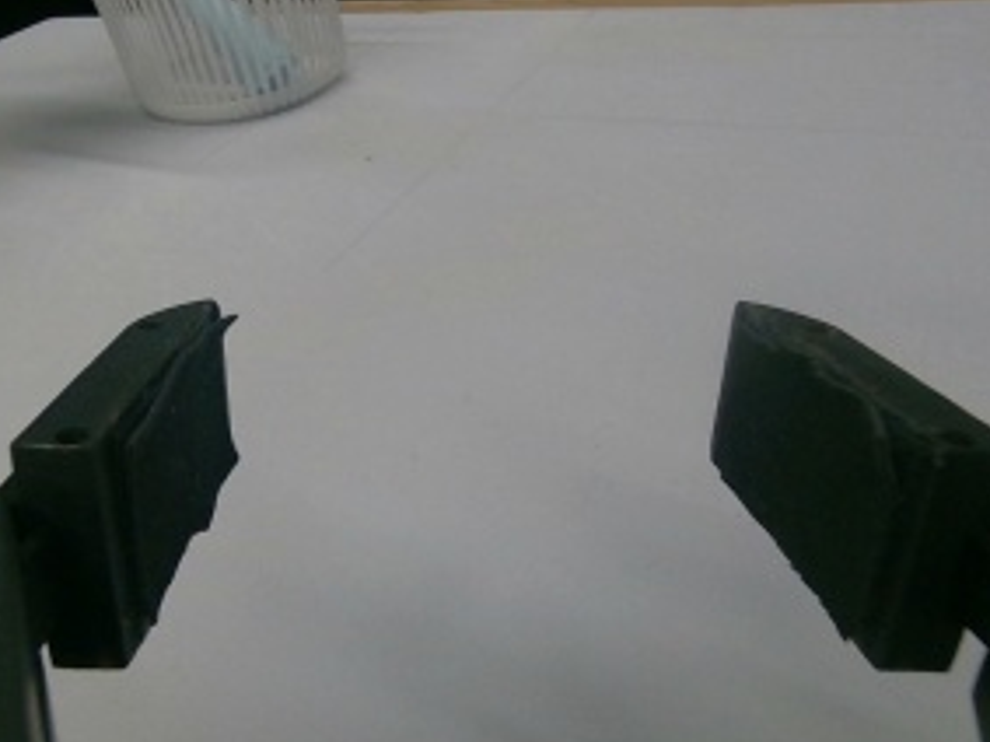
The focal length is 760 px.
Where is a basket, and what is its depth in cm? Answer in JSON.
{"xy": [215, 5], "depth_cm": 34.8}
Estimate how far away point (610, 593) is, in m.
0.153
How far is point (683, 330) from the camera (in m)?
0.211
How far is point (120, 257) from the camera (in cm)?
29.8
